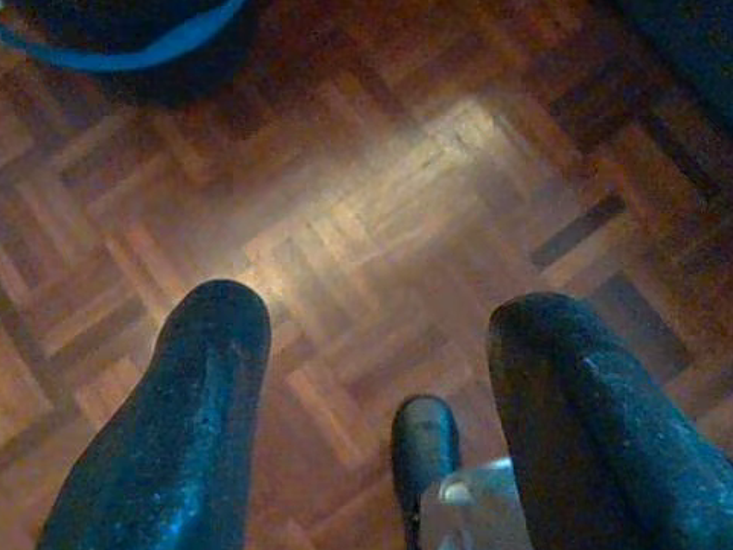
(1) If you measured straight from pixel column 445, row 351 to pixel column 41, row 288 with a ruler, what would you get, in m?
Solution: About 0.464 m.
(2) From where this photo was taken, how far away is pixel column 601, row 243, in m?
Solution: About 0.698 m from the camera.
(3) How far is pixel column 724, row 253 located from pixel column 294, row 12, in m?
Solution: That's roughly 0.568 m.
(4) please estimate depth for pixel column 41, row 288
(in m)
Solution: Close to 0.685 m.
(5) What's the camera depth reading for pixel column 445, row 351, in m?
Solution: Looks like 0.672 m.
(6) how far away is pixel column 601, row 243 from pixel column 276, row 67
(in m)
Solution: Close to 0.426 m.
